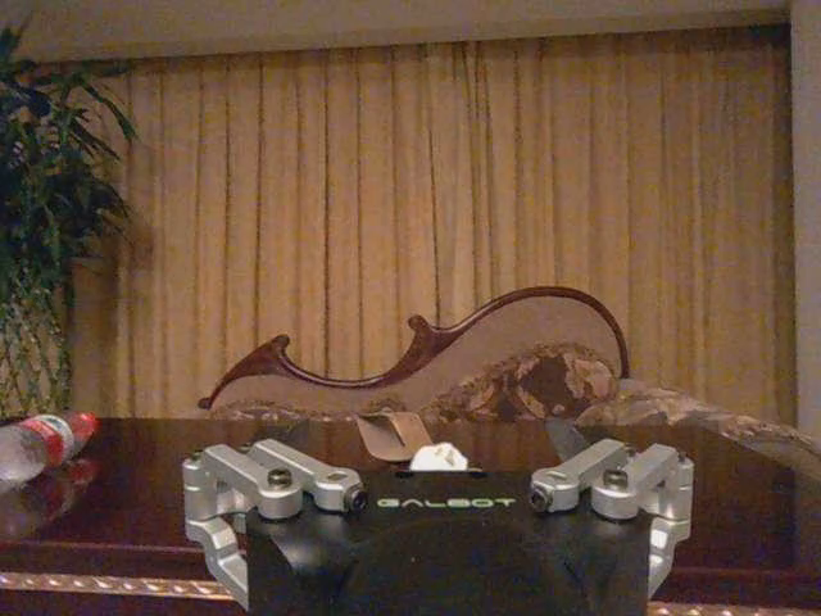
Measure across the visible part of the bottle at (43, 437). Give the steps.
Real size ≈ 6.1 cm
Edge pixels: (36, 416), (53, 466)
Size in the image = √((53 - 36)² + (466 - 416)²) = 53 px
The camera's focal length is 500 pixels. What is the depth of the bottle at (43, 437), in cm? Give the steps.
Distance from the camera = focal length × real size / size in the image = 500 × 6.1 / 53 = 57.5 cm
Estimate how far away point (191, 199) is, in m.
2.63
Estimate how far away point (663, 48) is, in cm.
247.3
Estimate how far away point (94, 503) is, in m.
0.50
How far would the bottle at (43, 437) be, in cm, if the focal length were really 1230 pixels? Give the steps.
Distance from the camera = focal length × real size / size in the image = 1230 × 6.1 / 53 = 141.6 cm
